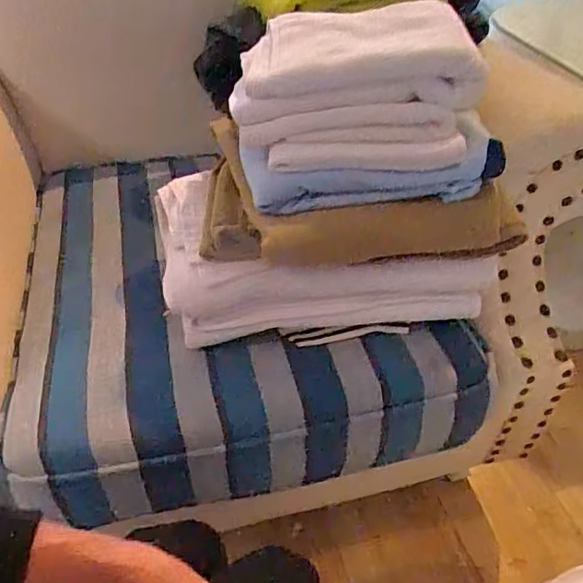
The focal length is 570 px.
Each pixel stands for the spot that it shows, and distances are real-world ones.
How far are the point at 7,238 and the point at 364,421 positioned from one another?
29.72 inches

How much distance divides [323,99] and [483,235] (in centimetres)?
23.2

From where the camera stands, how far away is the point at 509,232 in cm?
64.5

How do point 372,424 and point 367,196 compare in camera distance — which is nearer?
point 367,196

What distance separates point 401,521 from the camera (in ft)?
3.141

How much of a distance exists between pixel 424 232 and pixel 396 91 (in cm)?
15.3

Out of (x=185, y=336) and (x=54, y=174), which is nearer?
(x=185, y=336)

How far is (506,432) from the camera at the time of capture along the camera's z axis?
818 millimetres

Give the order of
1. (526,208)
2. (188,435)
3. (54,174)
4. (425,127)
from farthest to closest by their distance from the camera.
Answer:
(54,174) → (526,208) → (188,435) → (425,127)

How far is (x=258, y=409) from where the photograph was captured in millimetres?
661

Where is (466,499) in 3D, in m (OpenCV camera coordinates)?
(0.286, 0.341, 0.949)

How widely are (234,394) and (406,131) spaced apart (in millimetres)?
348

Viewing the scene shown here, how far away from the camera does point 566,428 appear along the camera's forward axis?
3.633ft

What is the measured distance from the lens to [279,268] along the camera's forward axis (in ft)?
2.095

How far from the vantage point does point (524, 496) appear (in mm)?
1030

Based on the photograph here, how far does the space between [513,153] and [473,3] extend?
0.311 metres

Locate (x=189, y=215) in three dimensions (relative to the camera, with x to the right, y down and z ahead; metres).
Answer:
(-0.125, -0.093, 0.692)

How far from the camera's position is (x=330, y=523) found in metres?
0.972

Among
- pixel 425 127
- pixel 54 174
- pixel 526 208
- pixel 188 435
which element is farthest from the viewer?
pixel 54 174

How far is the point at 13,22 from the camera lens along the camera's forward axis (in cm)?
91.4

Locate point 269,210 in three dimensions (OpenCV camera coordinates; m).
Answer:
(-0.024, -0.087, 0.609)

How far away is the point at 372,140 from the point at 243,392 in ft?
1.041

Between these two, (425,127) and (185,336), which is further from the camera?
(185,336)
